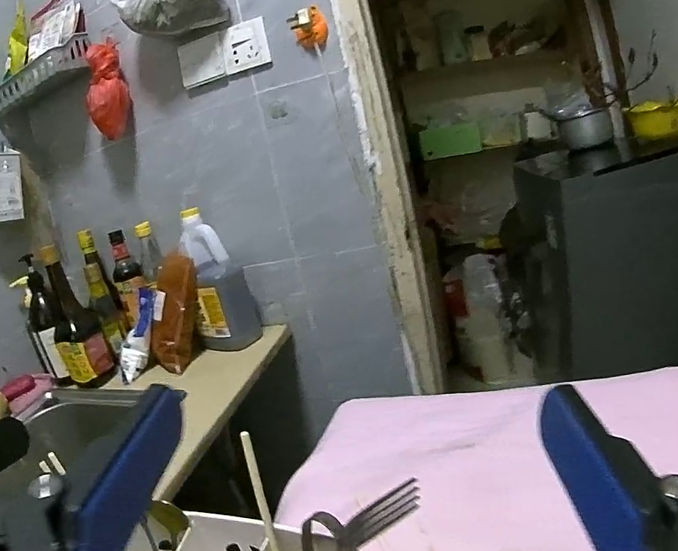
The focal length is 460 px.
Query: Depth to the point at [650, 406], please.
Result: 0.39 m
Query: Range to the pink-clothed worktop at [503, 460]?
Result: 0.39 m
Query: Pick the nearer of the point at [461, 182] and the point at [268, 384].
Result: The point at [268, 384]
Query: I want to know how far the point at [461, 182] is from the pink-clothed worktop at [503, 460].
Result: 1.66 m
